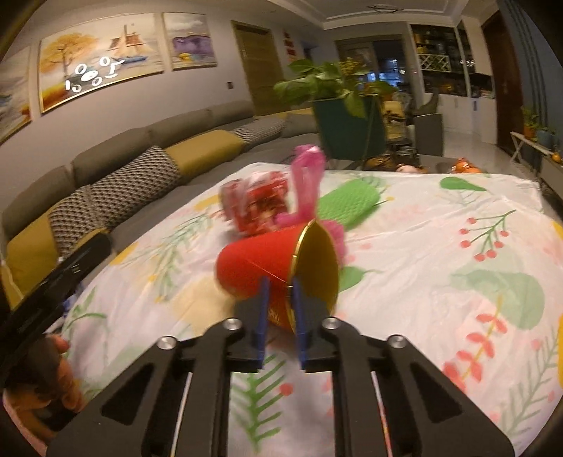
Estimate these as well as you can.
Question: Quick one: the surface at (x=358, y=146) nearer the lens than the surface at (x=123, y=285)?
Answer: nope

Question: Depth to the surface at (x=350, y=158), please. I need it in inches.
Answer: Roughly 19.1 inches from the viewpoint.

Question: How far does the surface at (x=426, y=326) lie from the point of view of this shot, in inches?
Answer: It's roughly 4.7 inches from the lens.

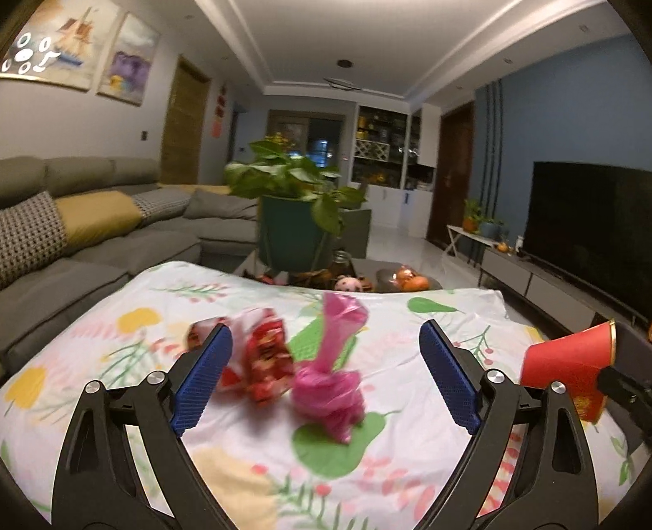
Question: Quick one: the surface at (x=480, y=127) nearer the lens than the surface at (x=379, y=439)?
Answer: nope

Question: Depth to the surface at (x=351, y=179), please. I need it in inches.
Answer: Roughly 184.0 inches from the viewpoint.

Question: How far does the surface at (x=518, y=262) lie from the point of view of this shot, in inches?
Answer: It's roughly 64.9 inches from the lens.

